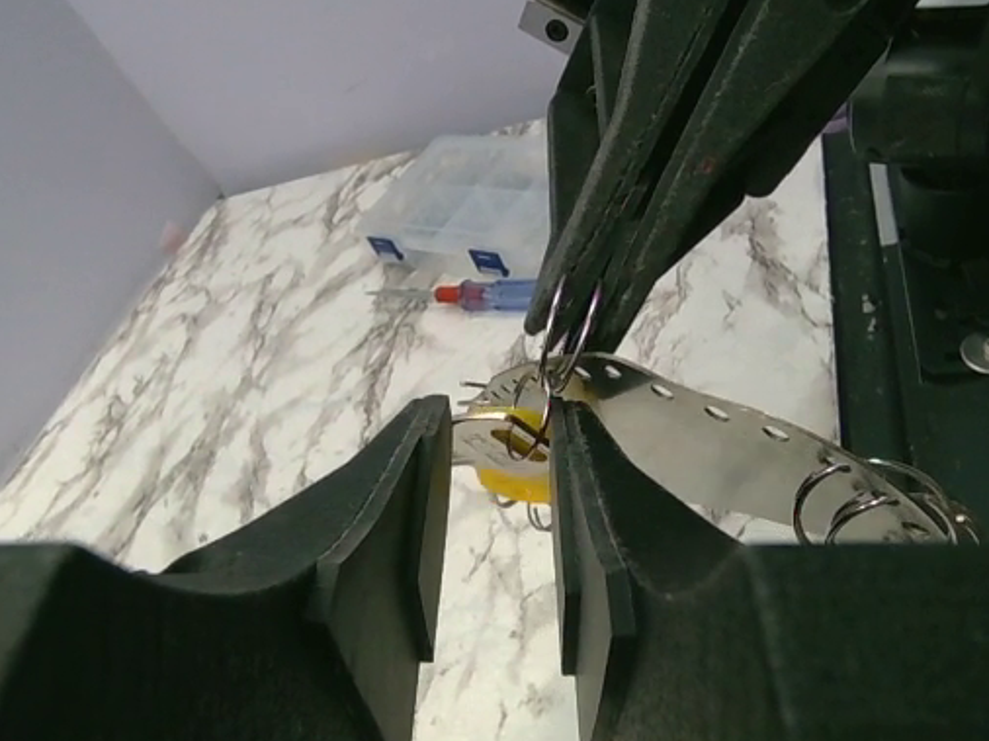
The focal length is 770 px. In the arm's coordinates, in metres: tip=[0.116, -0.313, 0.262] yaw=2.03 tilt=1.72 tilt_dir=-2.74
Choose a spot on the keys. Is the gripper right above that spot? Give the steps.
Keys: pixel (513, 436)
Spot straight below the gripper: (501, 421)
Gap right in the image ≈ 0.001 m
Gap up in the image ≈ -0.002 m
Image right, in the arm's axes = (cos(yaw), sin(yaw)) = (cos(2.03), sin(2.03)) = (-0.443, 0.896)
Image up, in the arm's axes = (-sin(yaw), cos(yaw)) = (-0.896, -0.443)
Move = gap right × image right + gap up × image up = 0.001 × (-0.443, 0.896) + (-0.002) × (-0.896, -0.443) = (0.001, 0.002) m
New position = tip + move = (0.116, -0.313) + (0.001, 0.002) = (0.117, -0.311) m
Distance to move = √(0.001² + 0.002²) = 0.002 m
Lined up (within 0.02 m)? 0.002 < 0.02, so yes
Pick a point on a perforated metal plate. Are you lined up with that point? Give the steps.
Perforated metal plate: pixel (724, 442)
Spot straight below the gripper: (501, 421)
Gap right in the image ≈ 0.039 m
Gap up in the image ≈ 0.002 m
Image right, in the arm's axes = (cos(yaw), sin(yaw)) = (cos(2.03), sin(2.03)) = (-0.443, 0.896)
Image up, in the arm's axes = (-sin(yaw), cos(yaw)) = (-0.896, -0.443)
Move = gap right × image right + gap up × image up = 0.039 × (-0.443, 0.896) + 0.002 × (-0.896, -0.443) = (-0.019, 0.034) m
New position = tip + move = (0.116, -0.313) + (-0.019, 0.034) = (0.097, -0.279) m
Distance to move = √((-0.019)² + 0.034²) = 0.039 m
Lined up (within 0.02 m)? 0.039 ≥ 0.02, so no
